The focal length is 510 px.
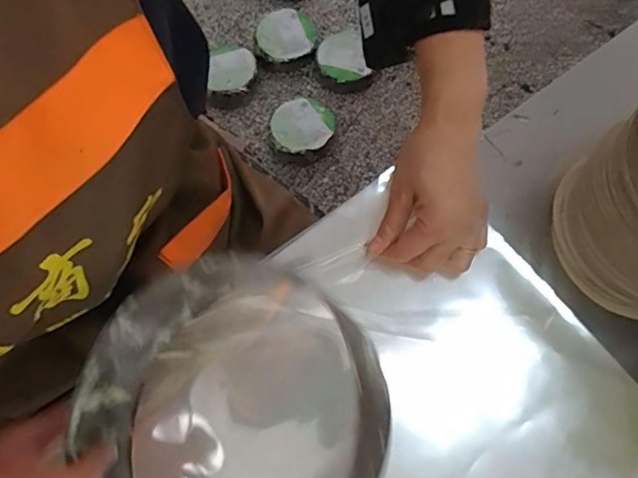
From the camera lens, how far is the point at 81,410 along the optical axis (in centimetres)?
31.4

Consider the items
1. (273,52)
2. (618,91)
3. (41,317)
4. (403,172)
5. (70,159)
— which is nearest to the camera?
(70,159)

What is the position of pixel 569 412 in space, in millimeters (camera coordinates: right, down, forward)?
(196, 136, 397)

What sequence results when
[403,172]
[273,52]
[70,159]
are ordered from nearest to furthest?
[70,159], [403,172], [273,52]

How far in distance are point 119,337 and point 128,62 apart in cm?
17.1

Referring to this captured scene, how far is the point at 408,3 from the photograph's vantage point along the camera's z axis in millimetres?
352

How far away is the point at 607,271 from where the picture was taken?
41.9 cm

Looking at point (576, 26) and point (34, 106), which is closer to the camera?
point (34, 106)

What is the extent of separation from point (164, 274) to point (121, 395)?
99 mm

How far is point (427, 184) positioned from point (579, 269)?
18.3 centimetres

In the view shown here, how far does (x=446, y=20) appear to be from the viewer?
0.338 m

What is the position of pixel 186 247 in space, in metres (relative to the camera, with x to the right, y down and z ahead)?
(-0.106, 0.006, 0.419)

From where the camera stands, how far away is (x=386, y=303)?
45.1cm

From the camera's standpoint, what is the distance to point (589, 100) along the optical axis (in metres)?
0.518

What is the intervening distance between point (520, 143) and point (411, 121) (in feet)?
2.813

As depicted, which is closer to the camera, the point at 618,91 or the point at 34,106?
the point at 34,106

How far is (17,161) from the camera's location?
0.216 m

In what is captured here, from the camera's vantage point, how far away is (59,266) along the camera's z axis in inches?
10.63

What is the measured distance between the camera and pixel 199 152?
0.447m

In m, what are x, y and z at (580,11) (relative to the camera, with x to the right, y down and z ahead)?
(0.738, -0.645, 1.385)

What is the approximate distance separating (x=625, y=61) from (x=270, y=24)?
3.342 ft

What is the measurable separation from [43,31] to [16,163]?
5.4 cm

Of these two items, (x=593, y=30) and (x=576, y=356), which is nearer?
(x=576, y=356)
